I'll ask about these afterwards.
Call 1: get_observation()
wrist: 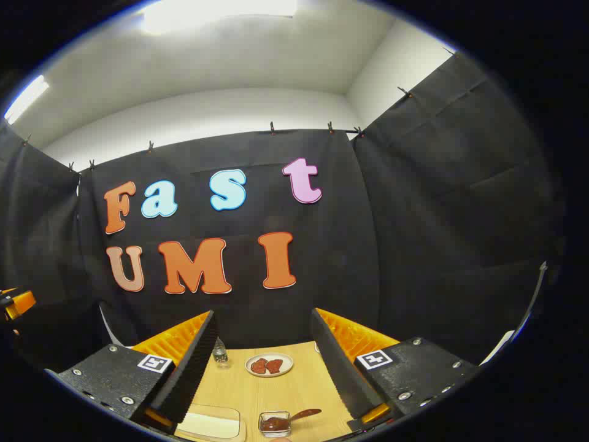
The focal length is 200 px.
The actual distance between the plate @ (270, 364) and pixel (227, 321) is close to 35.7 centimetres.
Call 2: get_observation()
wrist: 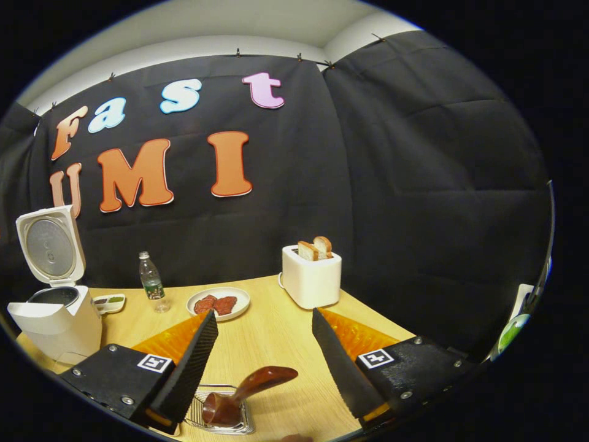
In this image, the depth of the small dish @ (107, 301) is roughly 40.9 centimetres.
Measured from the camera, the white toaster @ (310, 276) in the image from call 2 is 45.3 centimetres away.
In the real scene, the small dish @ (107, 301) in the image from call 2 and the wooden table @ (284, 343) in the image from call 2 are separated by 66.0 centimetres, point to point.
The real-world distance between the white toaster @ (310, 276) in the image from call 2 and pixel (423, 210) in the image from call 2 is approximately 51.5 centimetres.
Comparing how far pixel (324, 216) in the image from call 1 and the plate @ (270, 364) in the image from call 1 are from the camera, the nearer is the plate @ (270, 364) in the image from call 1.
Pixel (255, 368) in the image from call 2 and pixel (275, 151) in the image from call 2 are 83.1 centimetres apart.
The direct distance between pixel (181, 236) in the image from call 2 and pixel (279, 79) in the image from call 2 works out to 98.7 centimetres.
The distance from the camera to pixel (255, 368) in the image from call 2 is 26.2 centimetres.
